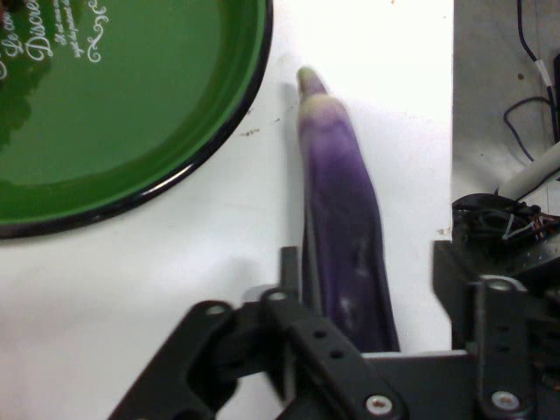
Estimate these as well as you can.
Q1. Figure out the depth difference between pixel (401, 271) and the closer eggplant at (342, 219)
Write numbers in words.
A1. Three centimetres.

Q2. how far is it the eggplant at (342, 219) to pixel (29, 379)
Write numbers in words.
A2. Fourteen centimetres.

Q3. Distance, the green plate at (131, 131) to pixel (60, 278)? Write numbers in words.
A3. Seven centimetres.

